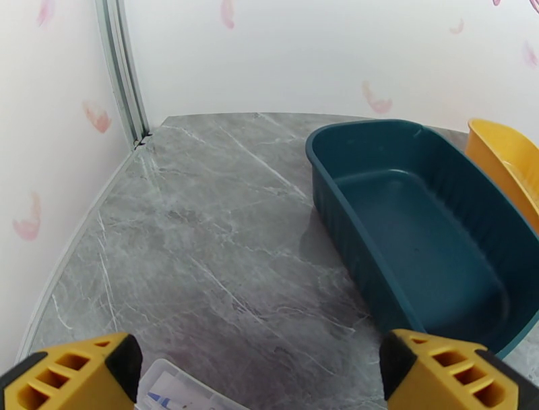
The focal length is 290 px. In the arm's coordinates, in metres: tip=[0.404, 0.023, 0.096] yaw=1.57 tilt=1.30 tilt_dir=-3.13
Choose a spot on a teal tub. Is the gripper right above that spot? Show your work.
Teal tub: at (418, 229)
Where the gripper would land: (271, 393)
Error right in the image: about 0.144 m
Error up in the image: about 0.130 m
Image right, in the arm's axes = (cos(yaw), sin(yaw)) = (cos(1.57), sin(1.57)) = (0.001, 1.000)
Image up, in the arm's axes = (-sin(yaw), cos(yaw)) = (-1.000, 0.001)
Move = error right * image right + error up * image up = 0.144 * (0.001, 1.000) + 0.130 * (-1.000, 0.001) = (-0.130, 0.144) m
Target = tip + move = (0.404, 0.023) + (-0.130, 0.144) = (0.274, 0.167) m
Distance to move = sqrt((-0.130)^2 + 0.144^2) = 0.194 m
Lined up (within 0.02 m)? 0.194 >= 0.02, so no
